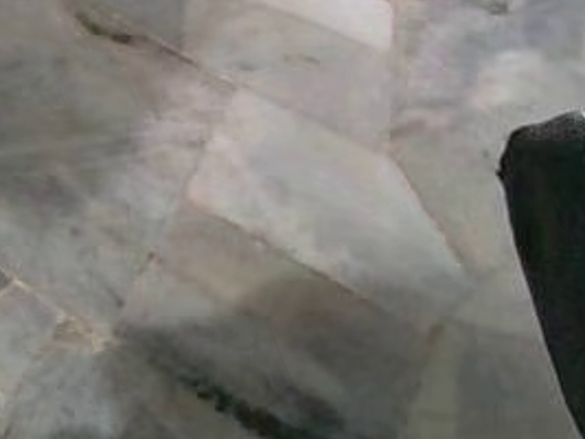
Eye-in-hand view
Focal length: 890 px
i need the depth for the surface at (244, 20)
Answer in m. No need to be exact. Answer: 1.01m
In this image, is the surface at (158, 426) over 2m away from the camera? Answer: no
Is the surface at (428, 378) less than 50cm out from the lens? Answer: no
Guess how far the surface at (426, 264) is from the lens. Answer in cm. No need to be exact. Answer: 88cm
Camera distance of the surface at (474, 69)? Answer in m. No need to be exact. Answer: 1.00m
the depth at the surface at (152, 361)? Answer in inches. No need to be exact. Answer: 32in
